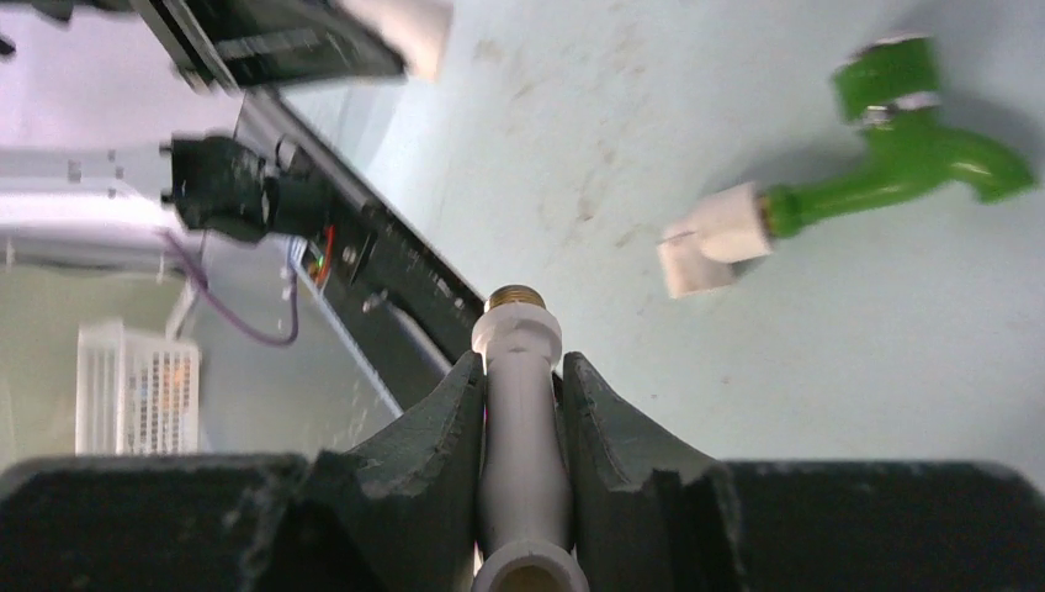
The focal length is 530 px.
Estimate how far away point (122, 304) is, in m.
0.86
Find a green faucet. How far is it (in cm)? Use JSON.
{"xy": [923, 154], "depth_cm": 21.9}
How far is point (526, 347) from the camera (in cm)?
14.7
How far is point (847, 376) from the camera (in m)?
0.26
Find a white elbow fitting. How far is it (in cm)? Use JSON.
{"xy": [720, 237], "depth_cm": 26.2}
